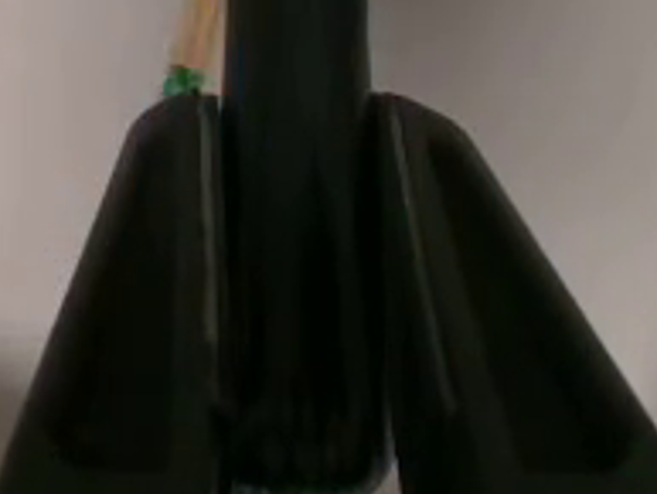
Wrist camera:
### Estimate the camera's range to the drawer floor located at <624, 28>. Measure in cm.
Roughly 44.8 centimetres.

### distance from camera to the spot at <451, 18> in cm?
Roughly 45.4 centimetres.

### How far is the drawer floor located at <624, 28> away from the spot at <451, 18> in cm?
Roughly 6.8 centimetres.

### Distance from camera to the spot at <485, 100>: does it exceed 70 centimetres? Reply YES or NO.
NO.

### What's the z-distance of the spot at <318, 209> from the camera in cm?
Roughly 13.3 centimetres.

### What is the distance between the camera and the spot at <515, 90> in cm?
Roughly 44.9 centimetres.

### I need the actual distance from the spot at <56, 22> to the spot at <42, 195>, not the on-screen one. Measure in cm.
Roughly 7.4 centimetres.

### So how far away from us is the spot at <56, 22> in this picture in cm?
Roughly 45.3 centimetres.

